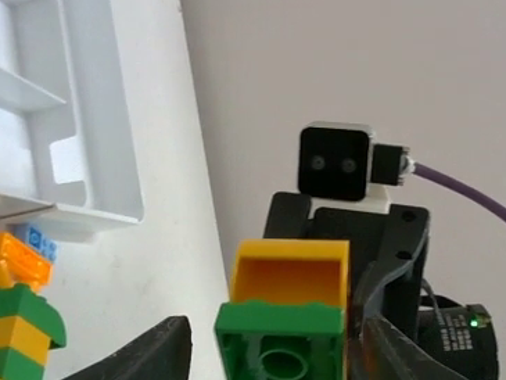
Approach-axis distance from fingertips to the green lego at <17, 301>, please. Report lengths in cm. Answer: 9.4 cm
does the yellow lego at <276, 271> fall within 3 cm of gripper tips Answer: yes
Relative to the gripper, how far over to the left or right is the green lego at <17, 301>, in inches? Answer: 6.1 in left
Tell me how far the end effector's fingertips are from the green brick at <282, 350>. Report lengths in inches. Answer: 0.5 in
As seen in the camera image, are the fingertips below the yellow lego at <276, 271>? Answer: yes
